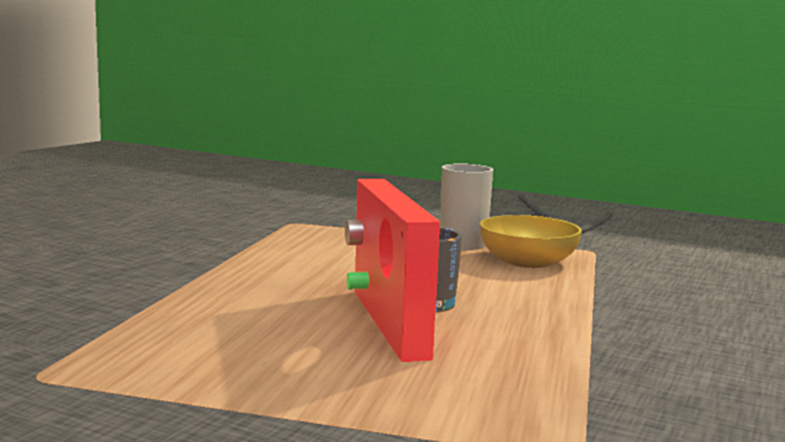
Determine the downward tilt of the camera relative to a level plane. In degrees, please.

13

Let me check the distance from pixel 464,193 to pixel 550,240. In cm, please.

10.2

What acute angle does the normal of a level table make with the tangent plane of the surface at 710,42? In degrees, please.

0

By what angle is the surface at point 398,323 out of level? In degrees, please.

90

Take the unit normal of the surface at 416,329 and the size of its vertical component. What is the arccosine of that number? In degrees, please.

90

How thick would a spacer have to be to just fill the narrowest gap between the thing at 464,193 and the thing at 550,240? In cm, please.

0.9

